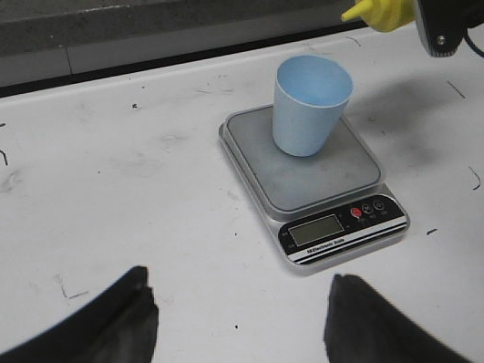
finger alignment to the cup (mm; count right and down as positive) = (70, -19)
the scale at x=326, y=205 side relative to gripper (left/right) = right
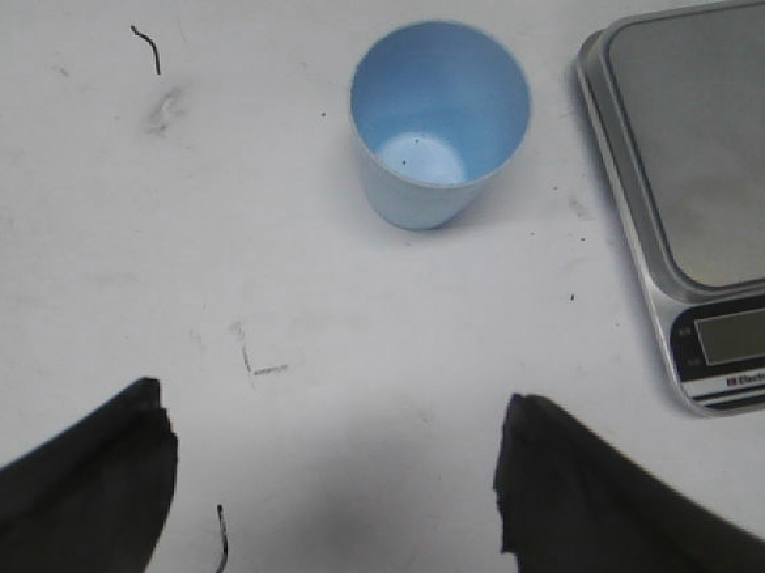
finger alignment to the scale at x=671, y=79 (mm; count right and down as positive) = (160, -56)
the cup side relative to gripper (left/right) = right
